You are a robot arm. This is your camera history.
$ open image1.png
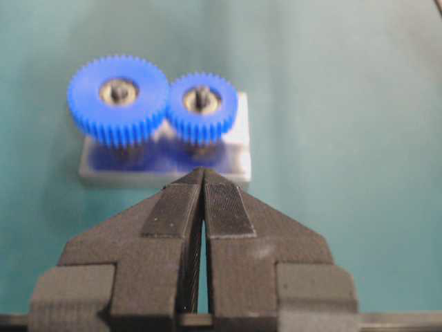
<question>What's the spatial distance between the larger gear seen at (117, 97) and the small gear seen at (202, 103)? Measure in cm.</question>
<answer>7.3</answer>
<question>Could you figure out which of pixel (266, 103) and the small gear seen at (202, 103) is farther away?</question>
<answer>pixel (266, 103)</answer>
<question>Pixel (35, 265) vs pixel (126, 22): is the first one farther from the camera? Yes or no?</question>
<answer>No.</answer>
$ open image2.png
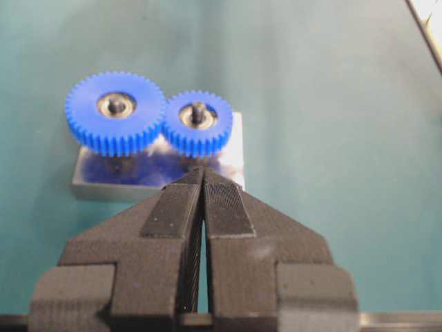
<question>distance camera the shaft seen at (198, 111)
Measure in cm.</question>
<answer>38.6</answer>
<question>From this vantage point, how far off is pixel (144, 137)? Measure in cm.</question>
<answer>37.2</answer>
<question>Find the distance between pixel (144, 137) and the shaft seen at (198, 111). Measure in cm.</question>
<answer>5.3</answer>
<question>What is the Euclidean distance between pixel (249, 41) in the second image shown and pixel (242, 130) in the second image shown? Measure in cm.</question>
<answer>16.7</answer>
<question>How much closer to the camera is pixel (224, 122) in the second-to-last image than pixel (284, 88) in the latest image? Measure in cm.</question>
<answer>15.5</answer>
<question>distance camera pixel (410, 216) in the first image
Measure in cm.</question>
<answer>40.9</answer>
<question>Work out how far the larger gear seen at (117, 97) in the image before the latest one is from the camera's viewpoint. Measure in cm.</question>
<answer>37.3</answer>
